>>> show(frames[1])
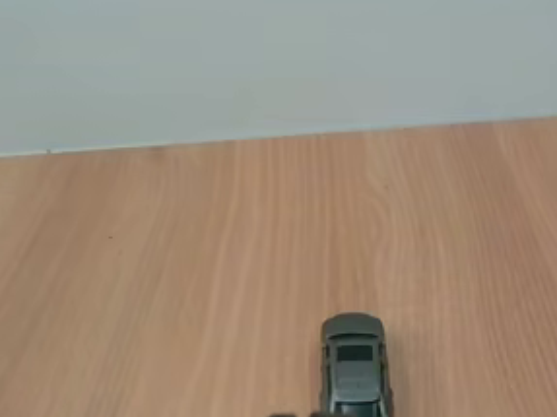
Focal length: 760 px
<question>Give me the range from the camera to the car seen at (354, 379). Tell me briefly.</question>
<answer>Its depth is about 271 mm.</answer>
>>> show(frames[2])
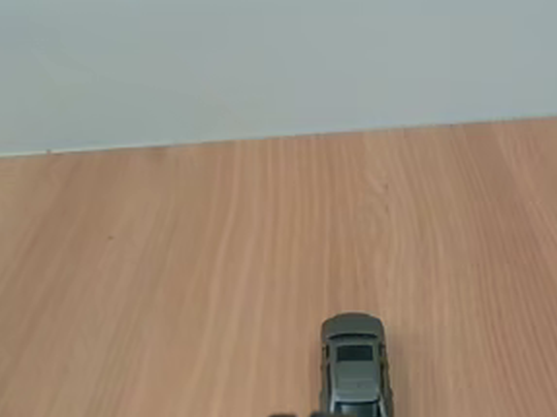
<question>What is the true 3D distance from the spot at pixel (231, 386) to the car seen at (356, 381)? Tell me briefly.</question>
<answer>~60 mm</answer>
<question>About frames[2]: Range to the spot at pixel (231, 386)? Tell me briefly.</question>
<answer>About 307 mm from the camera.</answer>
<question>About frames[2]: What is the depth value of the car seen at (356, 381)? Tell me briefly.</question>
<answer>About 270 mm from the camera.</answer>
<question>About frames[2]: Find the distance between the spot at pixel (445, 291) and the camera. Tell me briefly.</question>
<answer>340 mm.</answer>
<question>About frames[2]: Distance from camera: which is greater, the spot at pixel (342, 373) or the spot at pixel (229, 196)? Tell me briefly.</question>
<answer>It's the spot at pixel (229, 196).</answer>
